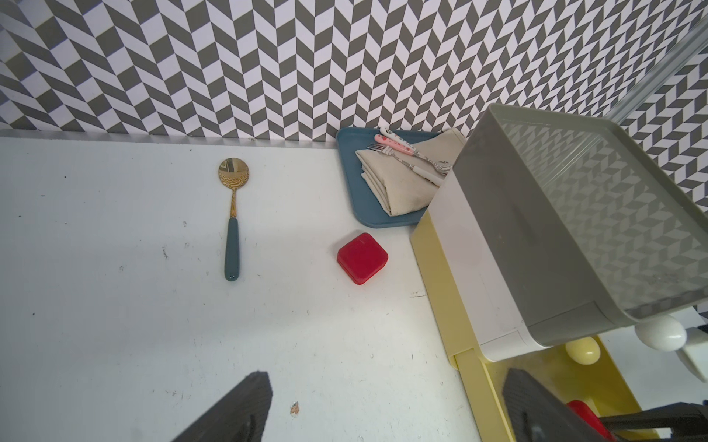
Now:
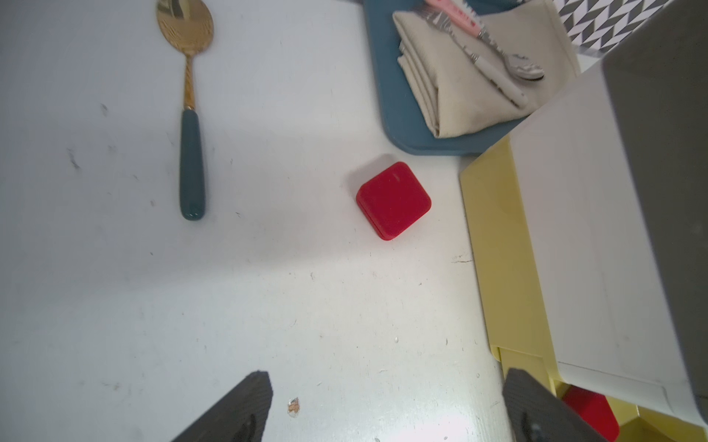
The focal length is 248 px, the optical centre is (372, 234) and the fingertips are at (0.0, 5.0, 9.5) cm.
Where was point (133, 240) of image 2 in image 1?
[193, 297]
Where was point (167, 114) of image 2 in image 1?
[220, 222]
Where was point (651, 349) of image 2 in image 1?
[507, 309]
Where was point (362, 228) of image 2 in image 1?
[342, 278]
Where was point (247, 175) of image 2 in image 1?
[265, 251]
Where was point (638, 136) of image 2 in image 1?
[472, 194]
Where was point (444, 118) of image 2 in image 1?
[393, 204]
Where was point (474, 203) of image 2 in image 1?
[420, 253]
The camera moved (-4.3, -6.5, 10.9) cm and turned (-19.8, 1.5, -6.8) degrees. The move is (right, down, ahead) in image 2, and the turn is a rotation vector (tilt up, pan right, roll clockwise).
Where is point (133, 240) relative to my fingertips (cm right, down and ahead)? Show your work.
Match in image 1: (193, 297)
Lens distortion: small, but non-square pixels can throw off triangulation
Depth: about 19.1 cm
Right of the camera: about -18.6 cm
Down from the camera: about 0.4 cm
Offset = (right, down, depth) - fingertips = (-18.6, 0.4, 19.1) - (0.0, 5.0, 9.5) = (-18.6, -4.6, 9.6) cm
Between the fingers? no
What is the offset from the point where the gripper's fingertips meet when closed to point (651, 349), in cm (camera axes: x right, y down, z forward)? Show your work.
Match in image 1: (507, 309)
Lens distortion: small
Without the rotation = (507, 309) rotated by (19.8, -1.5, 6.8) degrees = (488, 235)
Parallax in x = 488 - 651 = -163 px
Pixels from centre = 488 - 372 = 116 px
Depth = (focal length * move right - pixels from centre * move ahead) / parallax = (248 * (-4.3) - 116 * 10.9) / (-163) = (-1066.4 - 1264.4) / (-163) = -2330.8 / (-163) = 14.3 cm
Right of the camera: about 16.1 cm
Down from the camera: about 6.2 cm
Offset = (right, down, depth) - fingertips = (16.1, 6.2, 14.3) - (0.0, 5.0, 9.5) = (16.1, 1.2, 4.8) cm
Between the fingers? no
